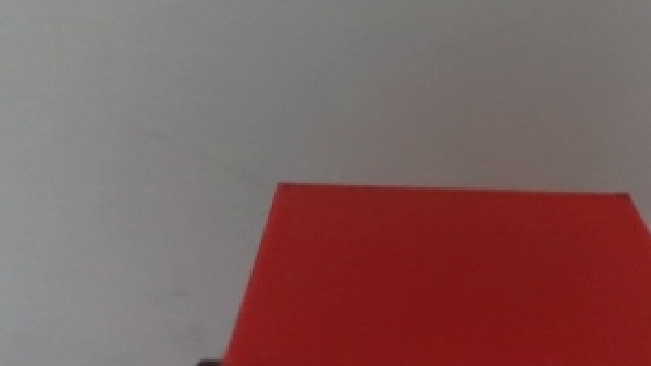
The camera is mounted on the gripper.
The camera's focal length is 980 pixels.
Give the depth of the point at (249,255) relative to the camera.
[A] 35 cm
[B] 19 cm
[B]
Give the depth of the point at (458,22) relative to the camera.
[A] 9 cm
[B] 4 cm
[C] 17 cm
[C]
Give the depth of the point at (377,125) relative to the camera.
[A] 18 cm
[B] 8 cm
[A]
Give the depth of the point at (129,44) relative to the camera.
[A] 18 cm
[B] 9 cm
[A]
